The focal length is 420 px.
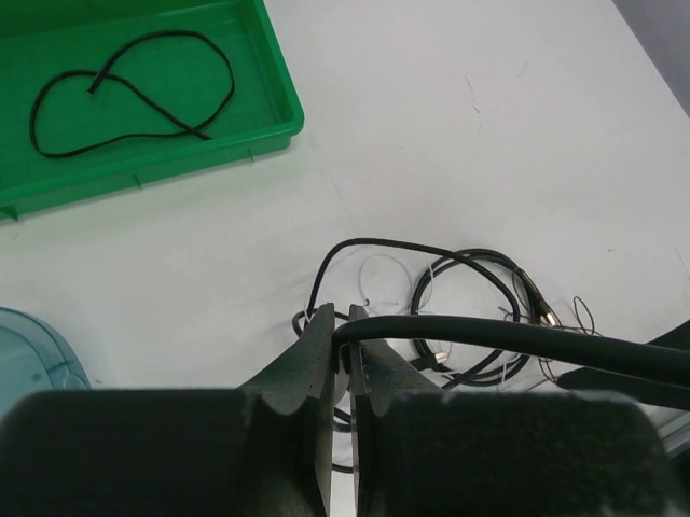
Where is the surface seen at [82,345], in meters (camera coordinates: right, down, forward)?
(-0.263, 0.080, 0.416)

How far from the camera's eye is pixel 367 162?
1.654ft

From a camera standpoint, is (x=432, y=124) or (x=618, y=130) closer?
(x=432, y=124)

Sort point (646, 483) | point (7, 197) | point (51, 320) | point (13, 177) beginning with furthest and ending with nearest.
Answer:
point (13, 177)
point (51, 320)
point (7, 197)
point (646, 483)

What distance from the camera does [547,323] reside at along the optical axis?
476mm

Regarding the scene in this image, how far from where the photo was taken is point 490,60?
565 millimetres

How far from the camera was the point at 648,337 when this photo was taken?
19.45 inches

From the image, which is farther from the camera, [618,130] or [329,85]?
[618,130]

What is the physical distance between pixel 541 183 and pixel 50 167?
1.869ft

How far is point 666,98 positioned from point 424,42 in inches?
13.88

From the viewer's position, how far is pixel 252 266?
0.46 m

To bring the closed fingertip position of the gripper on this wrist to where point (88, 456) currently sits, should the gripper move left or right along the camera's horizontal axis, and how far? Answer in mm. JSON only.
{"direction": "left", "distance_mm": 18}

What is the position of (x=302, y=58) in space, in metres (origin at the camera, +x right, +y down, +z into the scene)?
(-0.057, -0.260, 0.529)

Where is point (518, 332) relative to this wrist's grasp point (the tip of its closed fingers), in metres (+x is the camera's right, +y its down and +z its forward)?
(0.036, -0.004, -0.066)

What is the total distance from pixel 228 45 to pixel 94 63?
15.5cm

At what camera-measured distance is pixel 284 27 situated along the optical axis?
1.762ft

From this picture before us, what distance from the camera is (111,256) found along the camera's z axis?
1.444 feet

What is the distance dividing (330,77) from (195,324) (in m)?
0.34

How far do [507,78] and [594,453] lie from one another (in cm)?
62.4

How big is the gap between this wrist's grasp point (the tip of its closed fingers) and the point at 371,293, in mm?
317

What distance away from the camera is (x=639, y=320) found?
1.636ft

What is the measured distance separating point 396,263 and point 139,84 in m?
0.36

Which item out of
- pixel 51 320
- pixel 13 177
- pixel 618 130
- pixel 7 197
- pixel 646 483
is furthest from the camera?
pixel 618 130

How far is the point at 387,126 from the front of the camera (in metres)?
0.52

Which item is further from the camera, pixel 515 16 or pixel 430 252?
pixel 515 16

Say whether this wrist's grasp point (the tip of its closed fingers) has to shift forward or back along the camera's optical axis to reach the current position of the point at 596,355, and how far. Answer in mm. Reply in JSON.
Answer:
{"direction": "back", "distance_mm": 75}

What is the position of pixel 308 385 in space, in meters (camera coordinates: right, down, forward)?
(-0.007, 0.023, 0.079)
